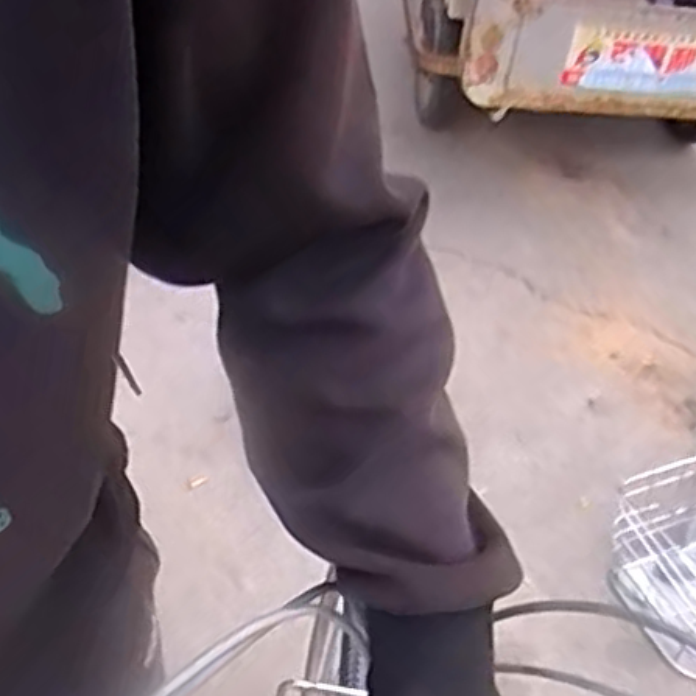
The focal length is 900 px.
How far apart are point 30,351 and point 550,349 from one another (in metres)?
1.77

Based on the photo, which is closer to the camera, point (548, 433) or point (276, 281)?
point (276, 281)

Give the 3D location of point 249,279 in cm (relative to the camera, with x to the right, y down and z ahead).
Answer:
(-4.0, -2.9, 37.1)

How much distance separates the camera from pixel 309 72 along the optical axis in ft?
1.03

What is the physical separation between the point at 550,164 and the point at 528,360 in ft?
2.46

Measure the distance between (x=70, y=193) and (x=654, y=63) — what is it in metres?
1.91

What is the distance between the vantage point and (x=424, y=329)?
0.37 metres

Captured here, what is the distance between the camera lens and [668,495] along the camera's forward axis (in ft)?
4.93

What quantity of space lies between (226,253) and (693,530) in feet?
4.71

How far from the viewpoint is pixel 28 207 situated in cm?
24.6

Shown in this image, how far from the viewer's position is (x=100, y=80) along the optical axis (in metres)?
0.24

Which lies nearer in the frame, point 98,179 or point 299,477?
point 98,179

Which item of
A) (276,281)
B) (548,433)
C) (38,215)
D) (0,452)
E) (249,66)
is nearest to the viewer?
(38,215)

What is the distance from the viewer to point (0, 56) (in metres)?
0.22

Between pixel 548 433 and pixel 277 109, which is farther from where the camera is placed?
pixel 548 433

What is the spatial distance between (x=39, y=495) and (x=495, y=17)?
1809mm

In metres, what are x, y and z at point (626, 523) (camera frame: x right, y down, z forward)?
(0.446, 0.280, 1.440)

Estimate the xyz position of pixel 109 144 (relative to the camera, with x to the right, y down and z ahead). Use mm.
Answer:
(-68, -59, 258)

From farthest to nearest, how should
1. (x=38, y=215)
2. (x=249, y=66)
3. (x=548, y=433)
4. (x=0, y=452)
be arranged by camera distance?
(x=548, y=433) > (x=249, y=66) > (x=0, y=452) > (x=38, y=215)

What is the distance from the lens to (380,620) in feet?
1.27

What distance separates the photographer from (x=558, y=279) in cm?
217.9

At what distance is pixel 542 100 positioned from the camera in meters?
1.91

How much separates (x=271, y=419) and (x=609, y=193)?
2064 millimetres
